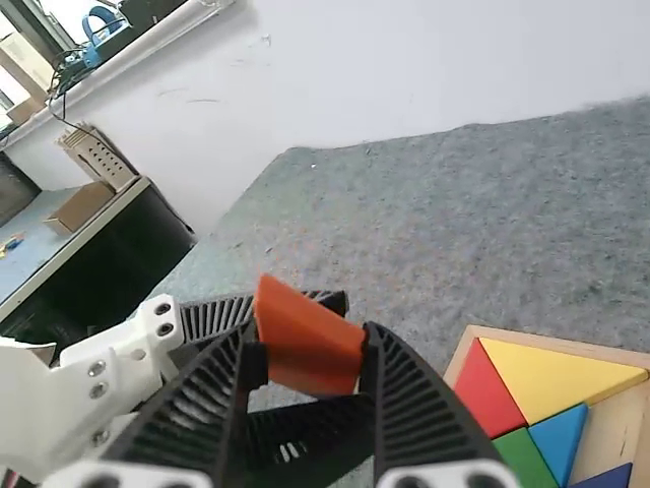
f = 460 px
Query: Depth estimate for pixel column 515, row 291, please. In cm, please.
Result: 36.0cm
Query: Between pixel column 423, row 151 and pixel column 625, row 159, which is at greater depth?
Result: pixel column 423, row 151
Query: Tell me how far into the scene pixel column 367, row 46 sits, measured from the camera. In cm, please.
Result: 61.4cm
